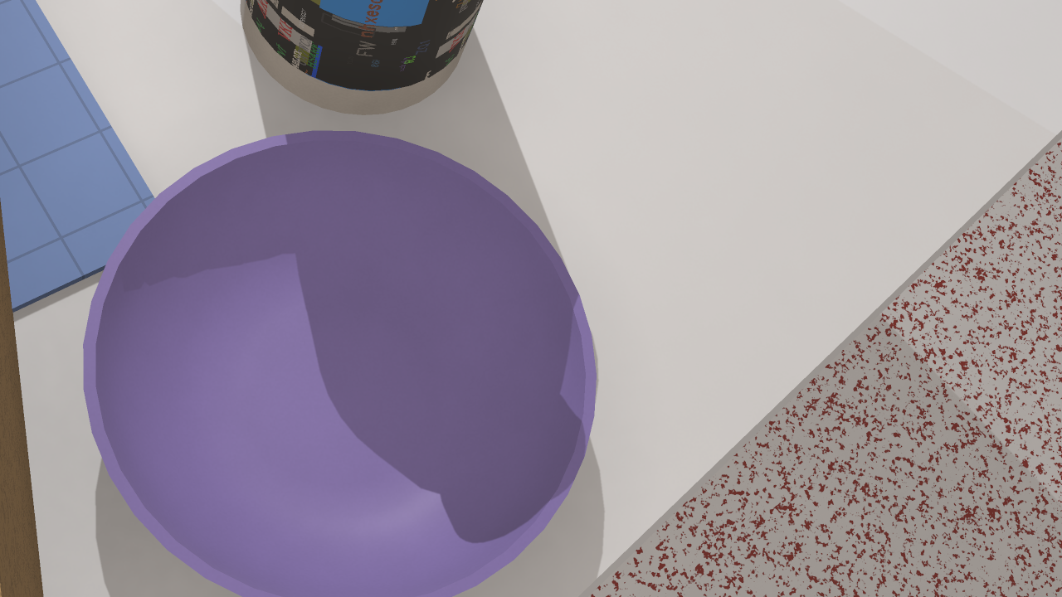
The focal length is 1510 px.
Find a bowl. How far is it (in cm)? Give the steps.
Location: (339, 371)
Edge pixels: (83, 363), (594, 363)
Apparent size = 594 - 83 = 511 px
Actual size ~ 13.1 cm
Distance from the camera = focal length * actual size / apparent size = 1510 * 13.1 / 511 = 38.7 cm
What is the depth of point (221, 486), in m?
0.392
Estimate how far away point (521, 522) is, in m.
0.389
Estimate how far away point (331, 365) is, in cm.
41.4
